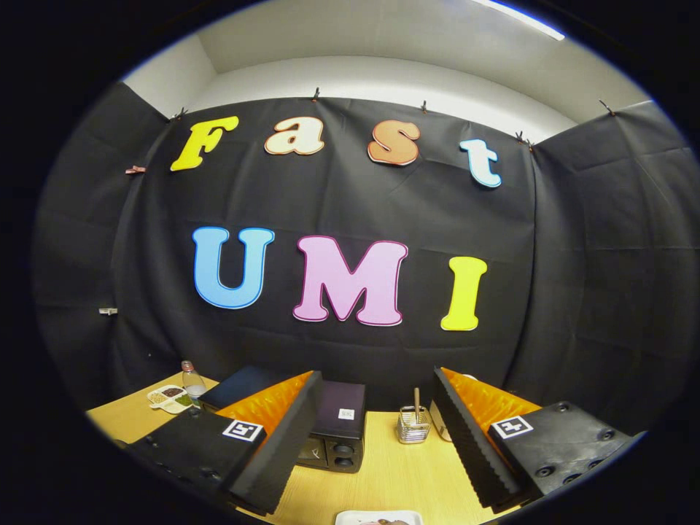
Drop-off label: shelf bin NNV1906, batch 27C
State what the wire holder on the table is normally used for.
It is normally used for holding utensils upright.
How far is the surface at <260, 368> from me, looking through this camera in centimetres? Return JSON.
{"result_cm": 71}
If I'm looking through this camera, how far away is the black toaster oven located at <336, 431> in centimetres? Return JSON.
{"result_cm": 39}
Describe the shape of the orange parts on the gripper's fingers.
The orange parts are roughly triangular, tapering to a point.
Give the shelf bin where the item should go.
The item should go in shelf bin NNV1906.
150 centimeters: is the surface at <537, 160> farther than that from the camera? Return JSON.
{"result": false}
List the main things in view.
Colourful letters, black curtain, gripper fingers, table, dark boxy appliance, wire holder, bottle, divided plate, ceiling light
